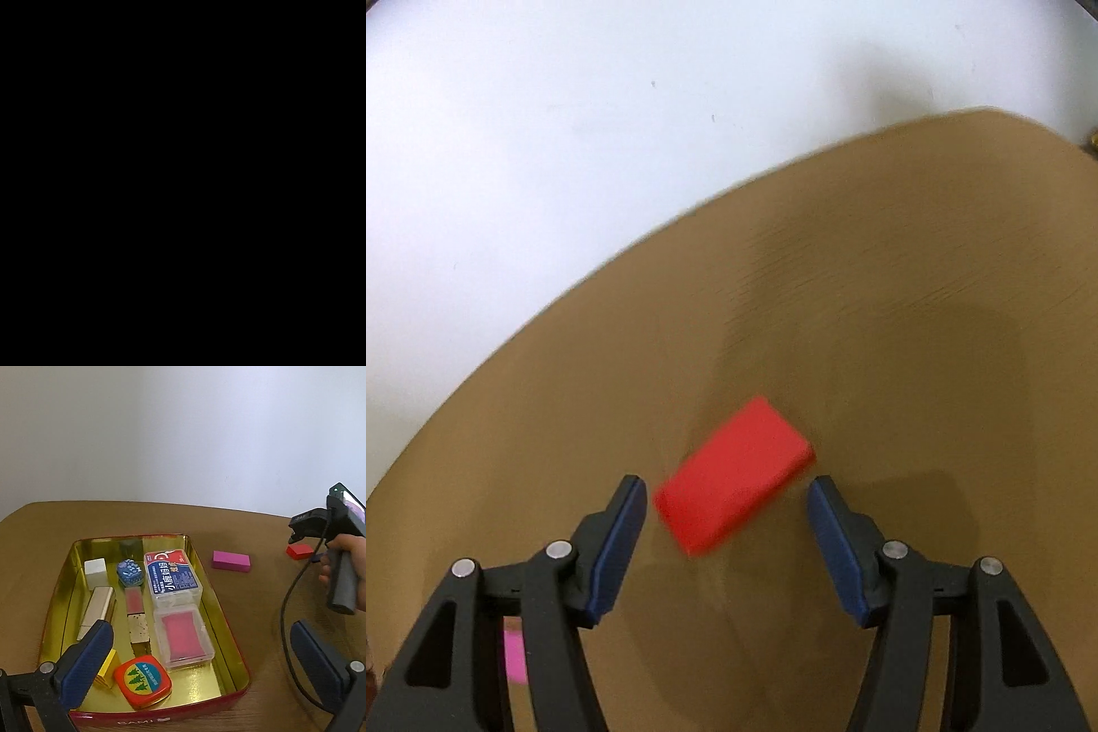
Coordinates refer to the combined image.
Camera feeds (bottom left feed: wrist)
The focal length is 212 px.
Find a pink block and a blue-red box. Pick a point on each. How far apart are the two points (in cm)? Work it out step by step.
Pink block: at (231, 560), depth ≈ 33.3 cm
Blue-red box: at (173, 580), depth ≈ 24.9 cm
Offset across the image ≈ 8.4 cm
Depth offset = 33.3 - 24.9 = 8.4 cm
Straight-line distance = √(offset across the image² + depth offset²) = √(8.4² + 8.4²) = 11.9 cm
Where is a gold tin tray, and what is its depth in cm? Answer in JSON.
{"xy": [231, 657], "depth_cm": 19.1}
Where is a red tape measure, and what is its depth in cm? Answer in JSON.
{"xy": [143, 680], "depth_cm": 16.7}
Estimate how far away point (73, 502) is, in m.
0.495
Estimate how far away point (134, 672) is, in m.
0.171
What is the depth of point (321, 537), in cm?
28.4
